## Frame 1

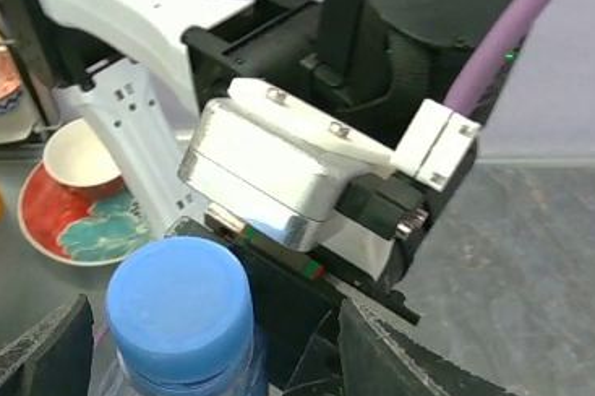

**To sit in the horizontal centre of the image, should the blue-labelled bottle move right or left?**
right

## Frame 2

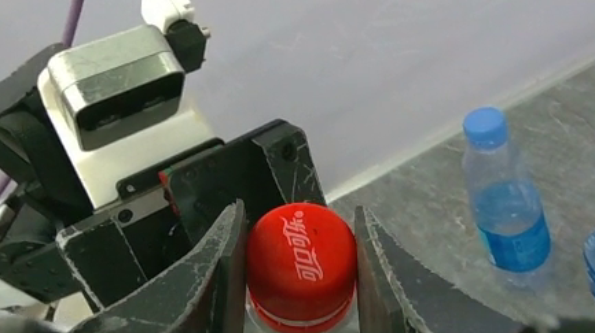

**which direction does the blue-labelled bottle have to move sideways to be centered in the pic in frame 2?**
left

